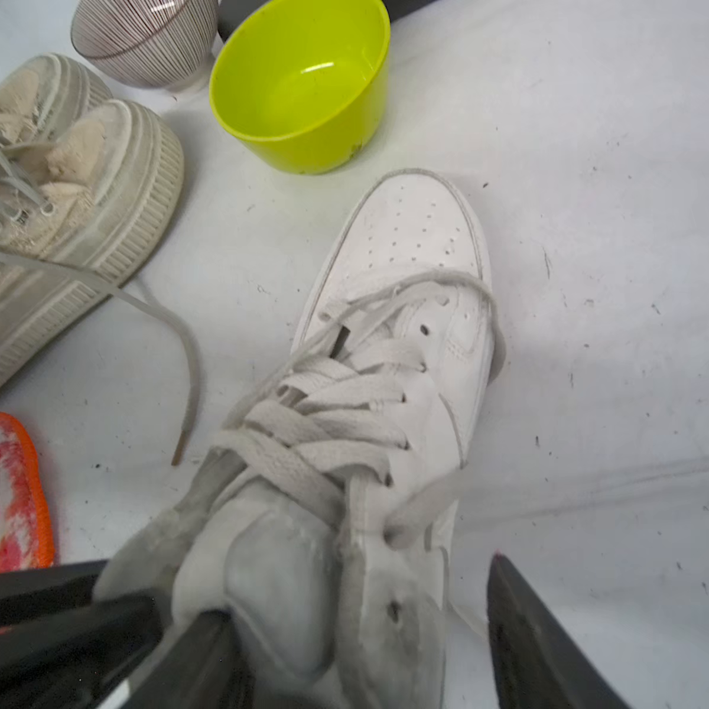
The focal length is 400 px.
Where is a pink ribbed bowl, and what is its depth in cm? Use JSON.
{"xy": [146, 40], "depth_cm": 28.3}
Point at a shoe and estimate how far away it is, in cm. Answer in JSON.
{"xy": [335, 461], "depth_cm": 10.2}
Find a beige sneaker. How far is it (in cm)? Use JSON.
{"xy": [4, 210], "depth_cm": 23.8}
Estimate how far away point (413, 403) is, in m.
0.127
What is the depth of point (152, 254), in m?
0.289
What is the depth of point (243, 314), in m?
0.252
